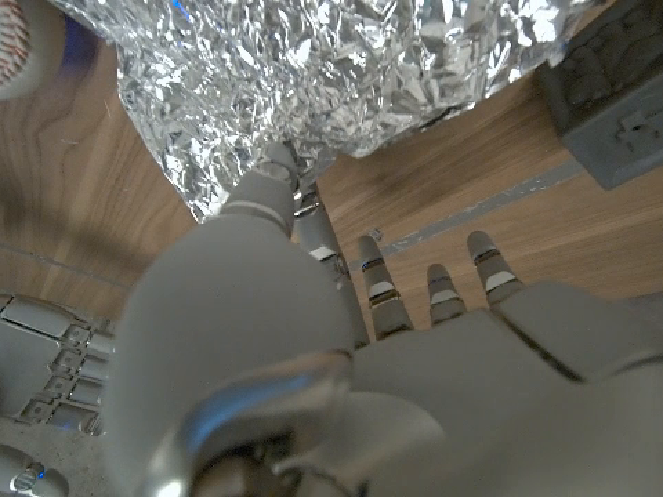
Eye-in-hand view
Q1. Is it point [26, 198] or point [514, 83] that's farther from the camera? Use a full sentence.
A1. For point [26, 198] versus point [514, 83], the deeper object is point [26, 198].

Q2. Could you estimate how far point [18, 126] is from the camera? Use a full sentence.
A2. Point [18, 126] lies at roughly 27.0 cm from the camera.

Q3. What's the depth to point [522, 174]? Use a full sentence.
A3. In camera coordinates, point [522, 174] has a depth of 23.0 cm.

